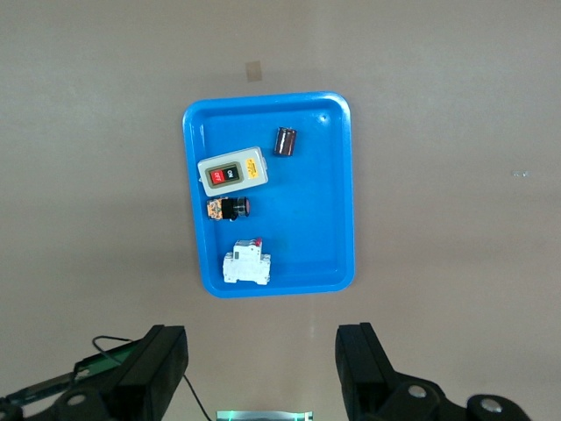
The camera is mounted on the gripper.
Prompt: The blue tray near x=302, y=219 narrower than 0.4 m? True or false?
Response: True.

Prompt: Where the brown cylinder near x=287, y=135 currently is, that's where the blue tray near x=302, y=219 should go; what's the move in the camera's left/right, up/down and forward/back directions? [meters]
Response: 0.028 left, 0.133 up, 0.056 back

